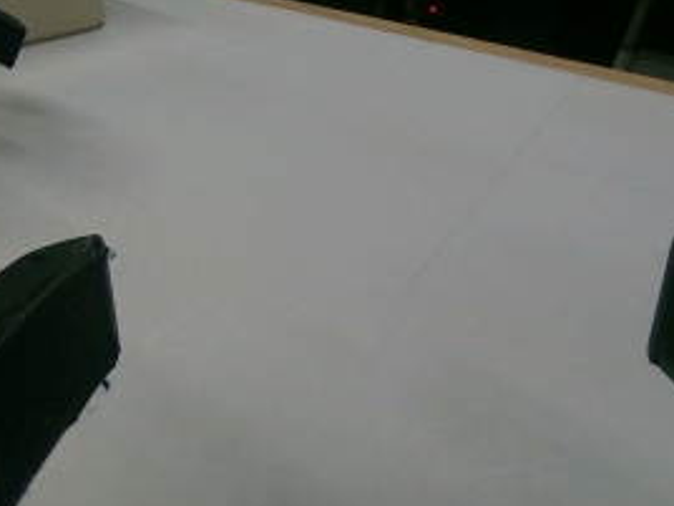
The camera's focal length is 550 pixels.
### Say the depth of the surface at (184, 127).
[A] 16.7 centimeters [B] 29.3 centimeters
B

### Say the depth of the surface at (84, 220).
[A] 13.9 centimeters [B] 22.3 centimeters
B

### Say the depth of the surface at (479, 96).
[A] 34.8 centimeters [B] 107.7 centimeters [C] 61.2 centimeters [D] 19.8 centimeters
A

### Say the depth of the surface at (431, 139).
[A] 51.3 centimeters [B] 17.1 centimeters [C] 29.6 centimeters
C

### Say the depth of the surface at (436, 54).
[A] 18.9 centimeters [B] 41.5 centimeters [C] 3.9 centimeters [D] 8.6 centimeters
B

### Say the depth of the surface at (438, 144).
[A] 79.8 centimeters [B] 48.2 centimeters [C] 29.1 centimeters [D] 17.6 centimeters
C

